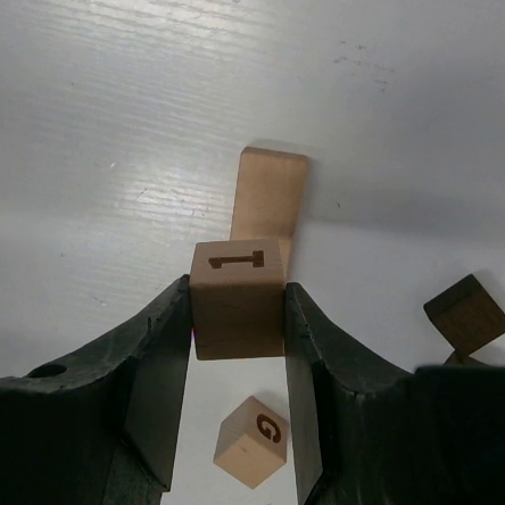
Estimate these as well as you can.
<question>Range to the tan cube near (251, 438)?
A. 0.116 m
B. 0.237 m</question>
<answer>B</answer>
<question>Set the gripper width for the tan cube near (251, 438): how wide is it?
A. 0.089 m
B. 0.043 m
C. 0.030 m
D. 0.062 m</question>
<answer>B</answer>
